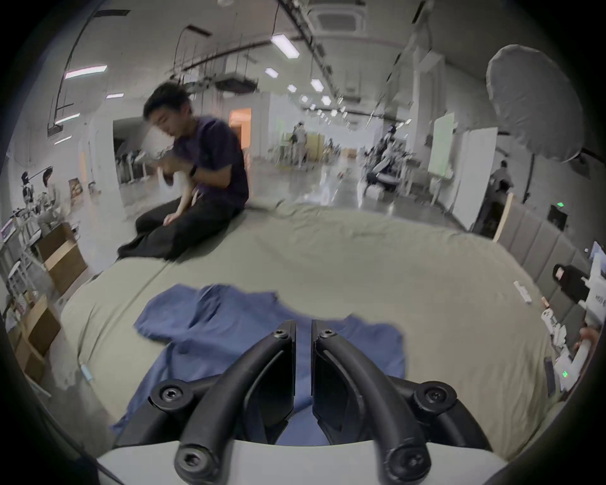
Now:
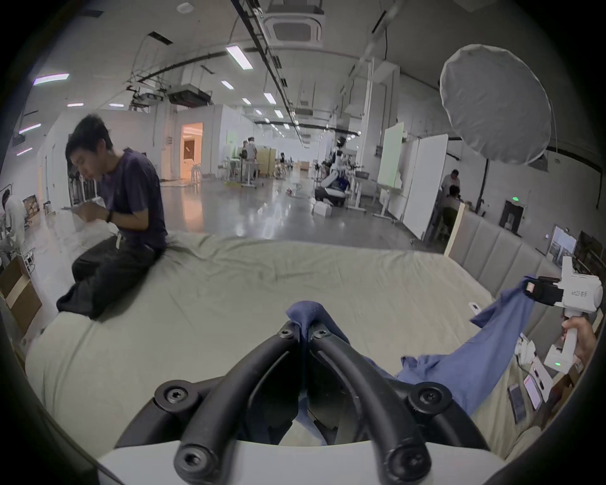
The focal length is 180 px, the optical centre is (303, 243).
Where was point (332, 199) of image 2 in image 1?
[384, 184]
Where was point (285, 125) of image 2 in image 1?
[333, 112]
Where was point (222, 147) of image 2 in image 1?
[270, 132]
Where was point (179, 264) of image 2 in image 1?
[259, 220]
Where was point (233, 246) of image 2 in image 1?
[309, 209]
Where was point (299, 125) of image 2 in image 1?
[347, 112]
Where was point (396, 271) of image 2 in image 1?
[454, 244]
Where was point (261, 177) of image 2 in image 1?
[311, 162]
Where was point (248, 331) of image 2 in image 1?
[341, 271]
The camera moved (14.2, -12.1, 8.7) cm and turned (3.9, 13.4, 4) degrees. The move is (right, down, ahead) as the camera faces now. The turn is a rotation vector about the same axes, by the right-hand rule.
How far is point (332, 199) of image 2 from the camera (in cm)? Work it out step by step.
In image 1: (384, 184)
Lens distortion: too large to triangulate
Depth: about 384.7 cm
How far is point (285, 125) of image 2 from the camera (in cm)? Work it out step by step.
In image 1: (333, 112)
Lens distortion: too large to triangulate
Depth: about 582.8 cm
